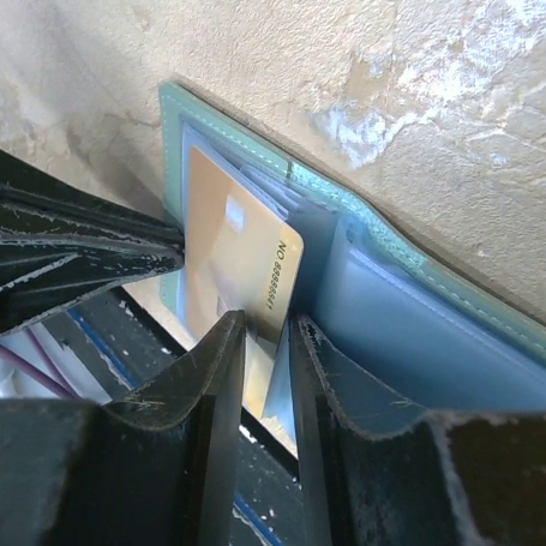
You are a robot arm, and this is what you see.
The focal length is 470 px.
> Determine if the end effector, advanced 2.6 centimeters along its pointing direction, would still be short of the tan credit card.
no
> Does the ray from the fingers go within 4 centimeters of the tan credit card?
yes
